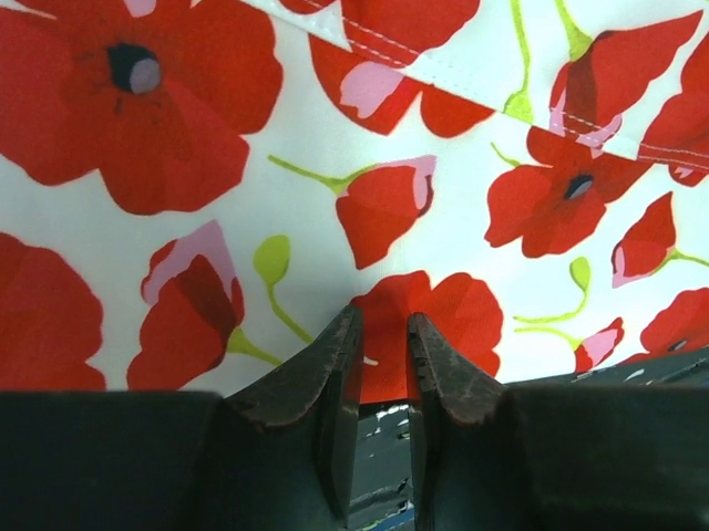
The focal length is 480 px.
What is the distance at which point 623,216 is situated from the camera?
0.169 meters

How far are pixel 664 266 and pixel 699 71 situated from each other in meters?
0.078

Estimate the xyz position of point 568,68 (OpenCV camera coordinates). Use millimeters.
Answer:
(62, -57, 134)

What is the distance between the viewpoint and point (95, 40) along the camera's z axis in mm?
96

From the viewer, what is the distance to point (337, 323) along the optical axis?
128mm

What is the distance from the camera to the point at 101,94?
100mm

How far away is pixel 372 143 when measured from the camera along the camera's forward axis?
12.2 cm

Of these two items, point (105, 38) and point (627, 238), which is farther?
point (627, 238)

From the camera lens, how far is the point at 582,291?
179mm

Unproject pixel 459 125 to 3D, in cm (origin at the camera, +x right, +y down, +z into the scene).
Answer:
(2.9, -3.8, 12.9)

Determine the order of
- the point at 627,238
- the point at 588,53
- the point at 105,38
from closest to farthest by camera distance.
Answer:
the point at 105,38 → the point at 588,53 → the point at 627,238

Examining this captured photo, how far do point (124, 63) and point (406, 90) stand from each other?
0.205 feet

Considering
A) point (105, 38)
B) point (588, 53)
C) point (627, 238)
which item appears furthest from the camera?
point (627, 238)

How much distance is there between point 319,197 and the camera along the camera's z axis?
124 millimetres

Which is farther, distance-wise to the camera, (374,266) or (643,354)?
(643,354)

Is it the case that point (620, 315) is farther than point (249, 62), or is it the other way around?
point (620, 315)

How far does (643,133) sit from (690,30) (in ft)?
0.107

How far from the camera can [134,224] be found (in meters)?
0.113

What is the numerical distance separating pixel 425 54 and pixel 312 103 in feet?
0.103

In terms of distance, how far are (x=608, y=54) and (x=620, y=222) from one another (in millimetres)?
62

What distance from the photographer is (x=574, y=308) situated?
18.2 cm

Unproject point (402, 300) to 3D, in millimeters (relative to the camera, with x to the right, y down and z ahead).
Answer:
(15, 11, 150)

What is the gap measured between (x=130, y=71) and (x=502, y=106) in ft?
0.303
